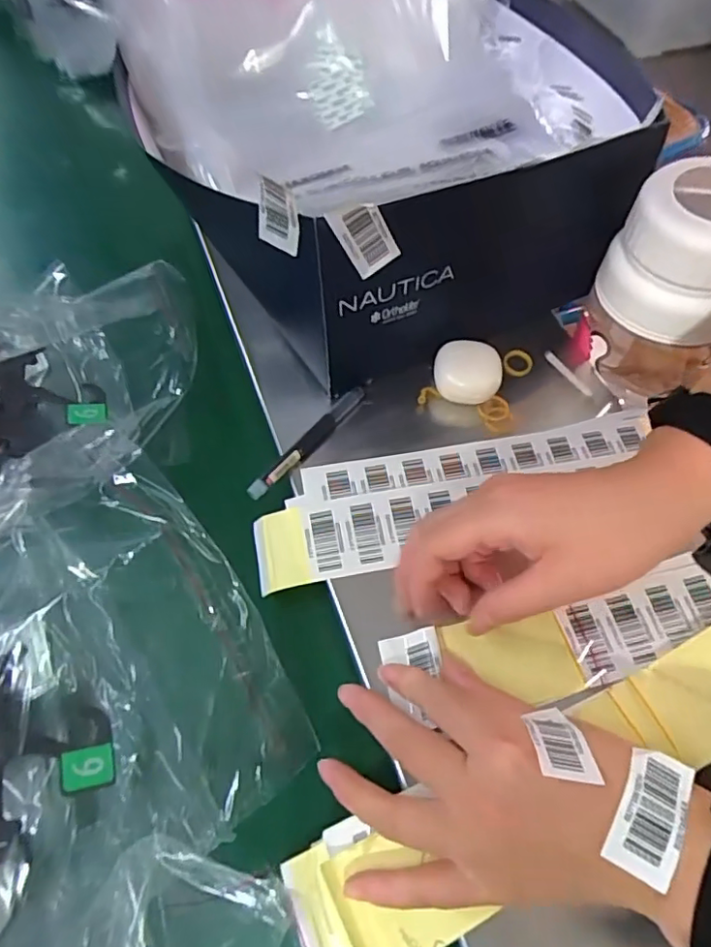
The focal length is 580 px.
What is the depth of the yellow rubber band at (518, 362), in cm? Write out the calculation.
Opposite edges: (503, 363), (533, 363)
True span parallel to the image plane ~ 2.3 cm
Apparent span = 533 - 503 = 30 px
Depth = focal length * true span / apparent span = 580 * 2.3 / 30 = 44.5 cm
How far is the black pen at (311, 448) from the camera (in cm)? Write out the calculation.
Opposite edges: (251, 498), (364, 389)
True span parallel to the image plane ~ 10.4 cm
Apparent span = sqrt((364 - 251)**2 + (498 - 389)**2) = 157 px
Depth = focal length * true span / apparent span = 580 * 10.4 / 157 = 38.4 cm
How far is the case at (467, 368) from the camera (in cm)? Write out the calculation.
Opposite edges: (433, 372), (503, 372)
True span parallel to the image plane ~ 5.0 cm
Apparent span = 503 - 433 = 70 px
Depth = focal length * true span / apparent span = 580 * 5.0 / 70 = 41.4 cm
